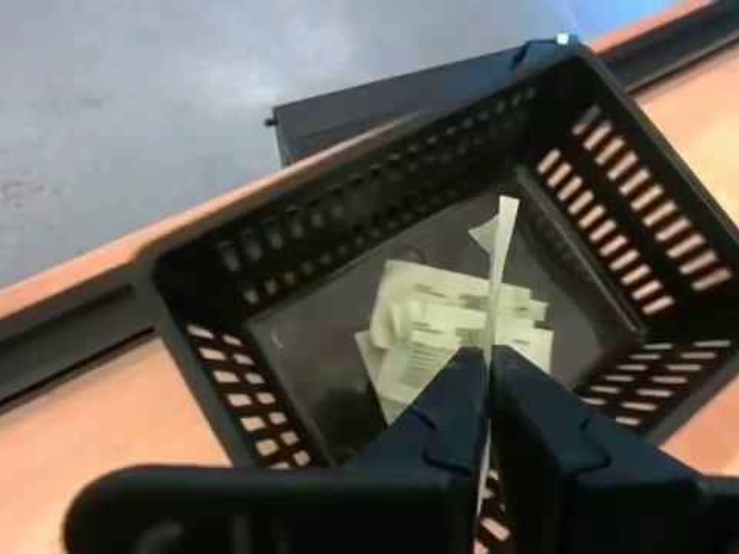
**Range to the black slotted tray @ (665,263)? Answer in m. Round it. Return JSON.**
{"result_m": 0.16}

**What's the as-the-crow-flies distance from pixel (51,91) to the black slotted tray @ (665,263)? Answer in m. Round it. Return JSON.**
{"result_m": 1.32}

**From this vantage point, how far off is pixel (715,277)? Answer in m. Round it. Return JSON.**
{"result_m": 0.15}

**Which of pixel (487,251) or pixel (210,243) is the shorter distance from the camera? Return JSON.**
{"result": "pixel (210,243)"}

